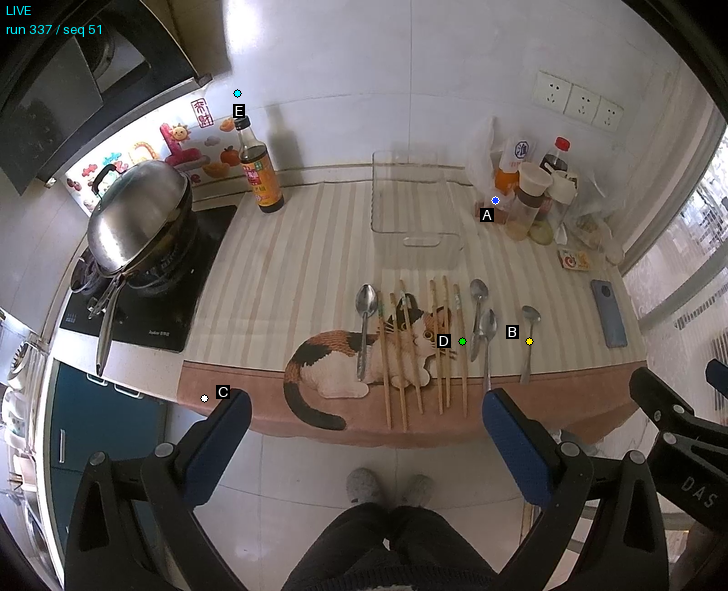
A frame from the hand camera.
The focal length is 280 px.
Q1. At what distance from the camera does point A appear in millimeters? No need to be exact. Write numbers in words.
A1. Five hundred thirty-seven millimetres.

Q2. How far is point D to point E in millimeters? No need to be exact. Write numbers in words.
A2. Six hundred eighty-one millimetres.

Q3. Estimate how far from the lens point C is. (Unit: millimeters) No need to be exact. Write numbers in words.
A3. Four hundred seventeen millimetres.

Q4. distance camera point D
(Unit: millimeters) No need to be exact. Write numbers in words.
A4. Four hundred forty-five millimetres.

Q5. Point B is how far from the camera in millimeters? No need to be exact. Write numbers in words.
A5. Four hundred thirty-five millimetres.

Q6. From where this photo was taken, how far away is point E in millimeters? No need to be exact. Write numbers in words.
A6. Four hundred twenty-one millimetres.

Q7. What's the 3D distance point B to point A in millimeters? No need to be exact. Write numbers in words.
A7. Three hundred fifteen millimetres.

